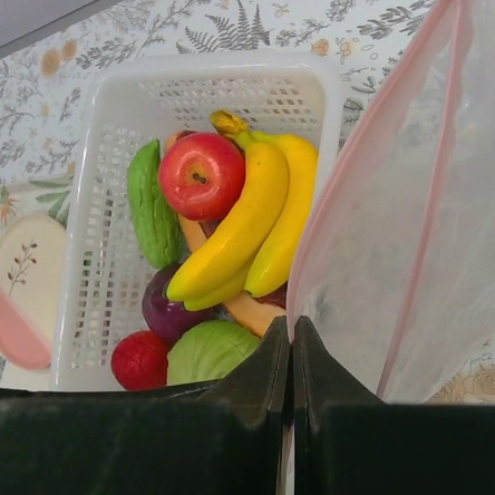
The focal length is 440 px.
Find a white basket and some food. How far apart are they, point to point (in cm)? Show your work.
White basket: pixel (144, 100), depth ~ 41.7 cm
Food: pixel (156, 226), depth ~ 43.6 cm
Gap across the image ~ 11.9 cm
Depth gap = 43.6 - 41.7 = 1.9 cm
Total distance = sqrt(gap across the image**2 + depth gap**2) = sqrt(11.9**2 + 1.9**2) = 12.1 cm
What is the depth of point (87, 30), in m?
0.574
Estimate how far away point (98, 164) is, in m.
0.432
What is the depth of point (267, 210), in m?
0.353
